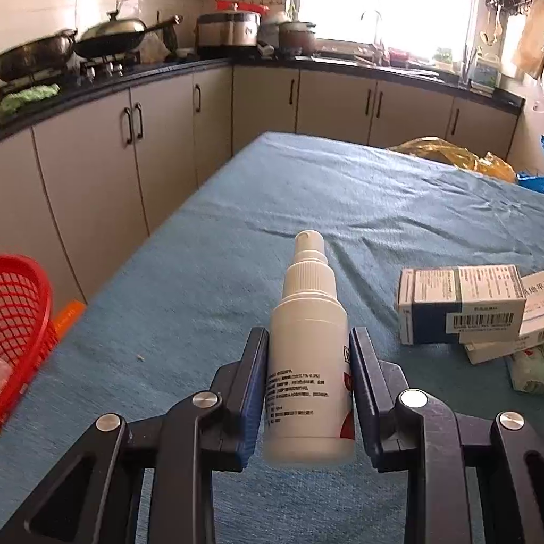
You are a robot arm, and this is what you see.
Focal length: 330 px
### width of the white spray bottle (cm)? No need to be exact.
My estimate is 3 centimetres.

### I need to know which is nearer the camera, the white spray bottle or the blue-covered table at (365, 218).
The white spray bottle sits closer.

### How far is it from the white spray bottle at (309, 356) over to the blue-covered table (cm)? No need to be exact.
Approximately 23 centimetres.

